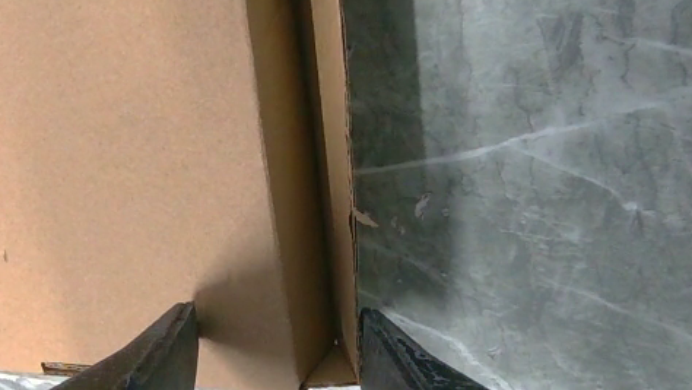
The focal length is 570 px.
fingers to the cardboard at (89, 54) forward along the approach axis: 46 millimetres
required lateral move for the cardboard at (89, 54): Left
